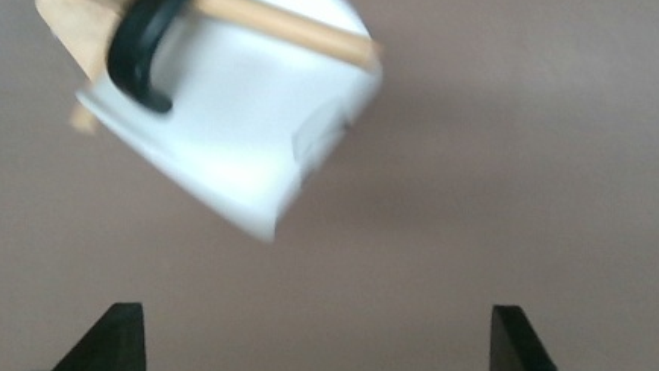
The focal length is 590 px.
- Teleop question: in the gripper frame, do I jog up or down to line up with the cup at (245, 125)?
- The gripper should go up.
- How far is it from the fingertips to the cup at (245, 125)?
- Something like 8.2 centimeters.
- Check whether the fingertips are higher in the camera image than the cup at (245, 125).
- No.
